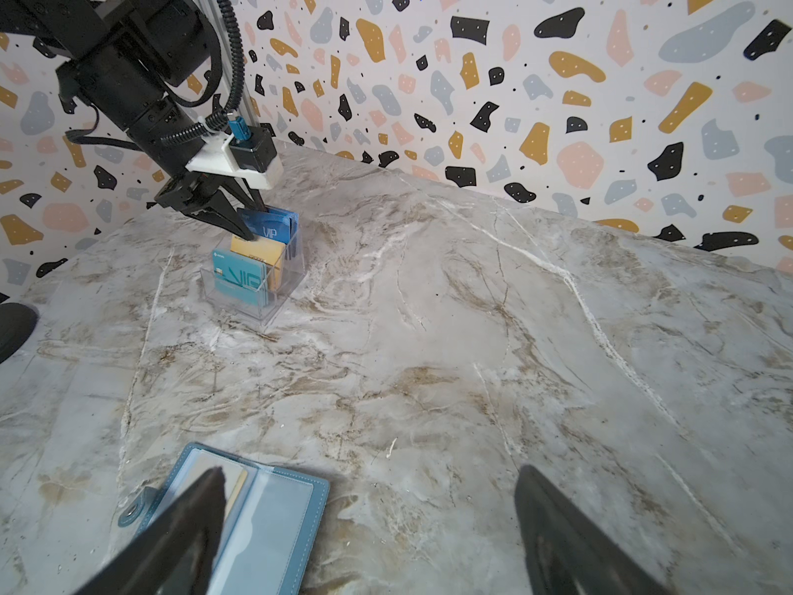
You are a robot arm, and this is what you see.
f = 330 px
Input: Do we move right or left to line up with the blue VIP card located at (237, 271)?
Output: Left
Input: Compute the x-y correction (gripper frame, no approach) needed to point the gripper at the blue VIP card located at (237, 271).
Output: Left 0.172 m, down 0.075 m
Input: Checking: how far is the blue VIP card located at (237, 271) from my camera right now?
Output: Roughly 0.421 m
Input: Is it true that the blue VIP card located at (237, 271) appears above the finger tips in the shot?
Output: Yes
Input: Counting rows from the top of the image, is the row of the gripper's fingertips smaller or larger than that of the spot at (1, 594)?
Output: Smaller
